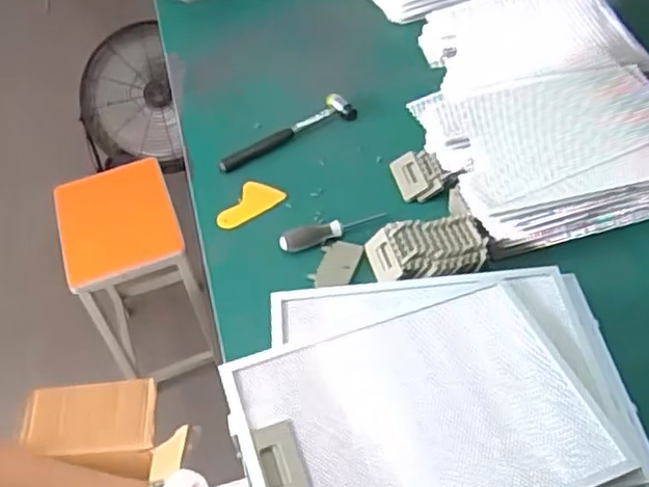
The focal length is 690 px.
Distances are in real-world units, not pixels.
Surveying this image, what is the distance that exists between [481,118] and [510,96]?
61 millimetres

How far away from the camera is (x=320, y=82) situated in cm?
137.9

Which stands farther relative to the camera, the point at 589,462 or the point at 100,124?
the point at 100,124

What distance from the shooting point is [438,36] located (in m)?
1.218

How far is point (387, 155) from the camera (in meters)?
1.065

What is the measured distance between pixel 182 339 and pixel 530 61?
1.212 metres

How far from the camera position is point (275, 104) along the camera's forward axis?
1.408 metres

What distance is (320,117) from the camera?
3.751ft

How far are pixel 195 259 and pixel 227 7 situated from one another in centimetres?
75.5

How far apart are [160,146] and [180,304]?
21.50 inches

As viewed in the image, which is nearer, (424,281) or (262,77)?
(424,281)

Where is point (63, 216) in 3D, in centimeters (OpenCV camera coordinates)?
(-59.2, -6.2, 158.2)

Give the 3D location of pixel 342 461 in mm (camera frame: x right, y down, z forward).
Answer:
(17, 214, 687)

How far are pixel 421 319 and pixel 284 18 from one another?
0.892 m

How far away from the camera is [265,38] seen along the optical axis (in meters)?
1.440

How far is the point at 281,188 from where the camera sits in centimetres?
107.7

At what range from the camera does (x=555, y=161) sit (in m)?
0.934

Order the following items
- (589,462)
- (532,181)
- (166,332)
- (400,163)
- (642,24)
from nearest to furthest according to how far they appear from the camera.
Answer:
(589,462) < (532,181) < (400,163) < (642,24) < (166,332)

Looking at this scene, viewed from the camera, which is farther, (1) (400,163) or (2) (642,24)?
(2) (642,24)

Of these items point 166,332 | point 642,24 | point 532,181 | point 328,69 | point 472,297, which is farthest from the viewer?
point 166,332

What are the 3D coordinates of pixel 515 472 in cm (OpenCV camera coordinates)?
(17.6, 21.2, 64.4)

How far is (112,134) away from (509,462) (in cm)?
168.8

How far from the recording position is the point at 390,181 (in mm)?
1040
